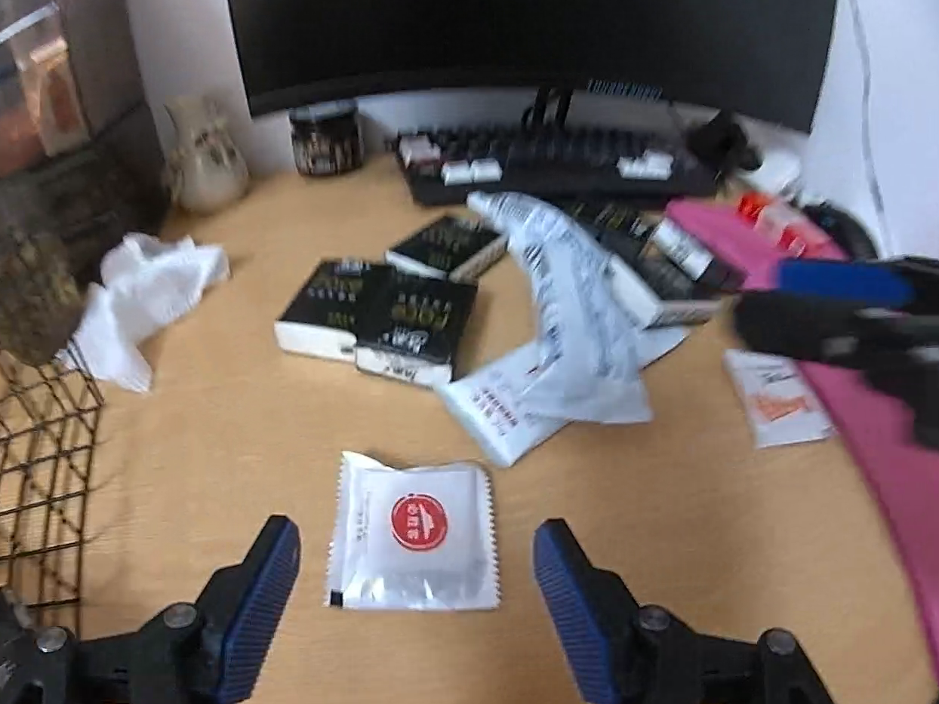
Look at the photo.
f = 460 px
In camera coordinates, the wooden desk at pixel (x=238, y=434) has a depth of 0.213 meters.
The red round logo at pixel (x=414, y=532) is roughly 0.022 meters across.
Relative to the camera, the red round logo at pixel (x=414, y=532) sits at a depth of 0.169 meters.
